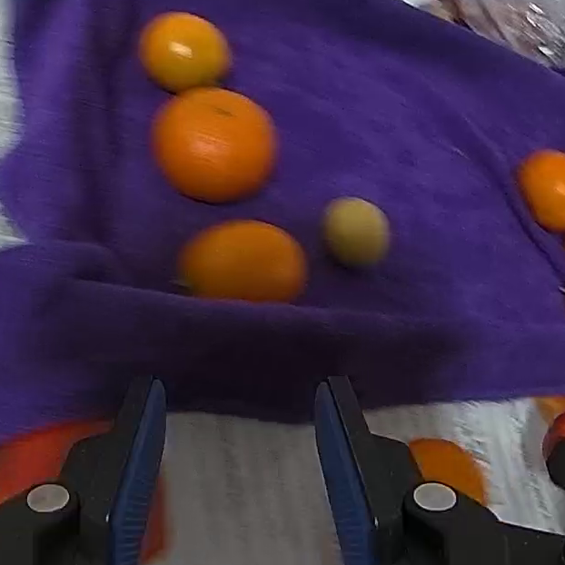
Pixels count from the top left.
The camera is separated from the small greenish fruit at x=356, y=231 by 193 millimeters.
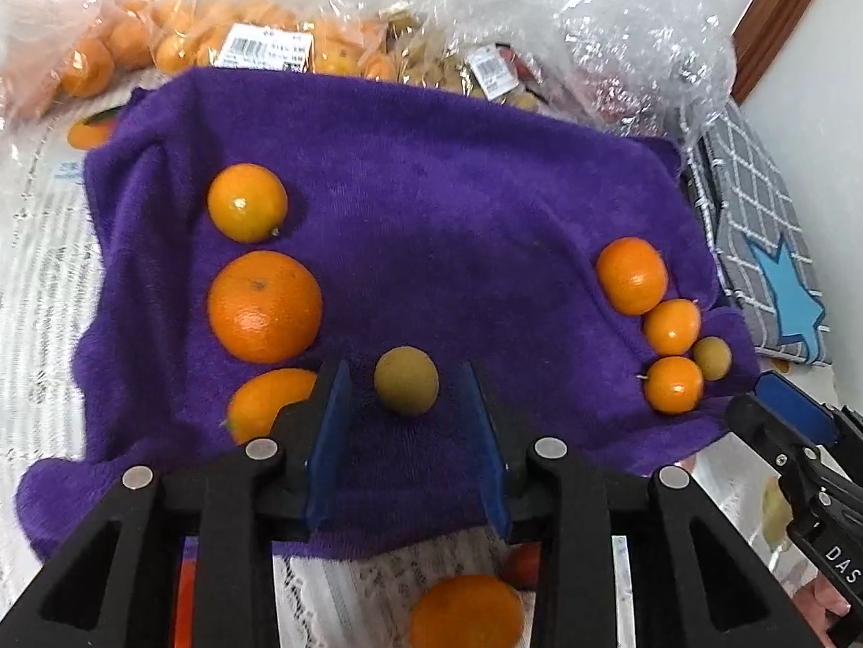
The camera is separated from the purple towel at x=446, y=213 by 221 millimeters.
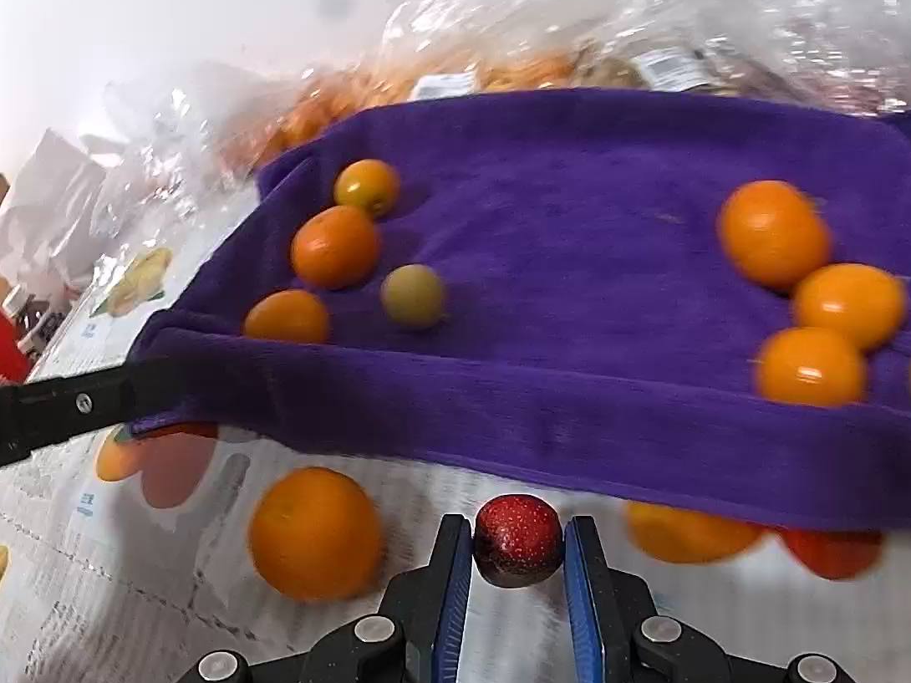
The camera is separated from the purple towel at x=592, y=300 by 192 millimeters.
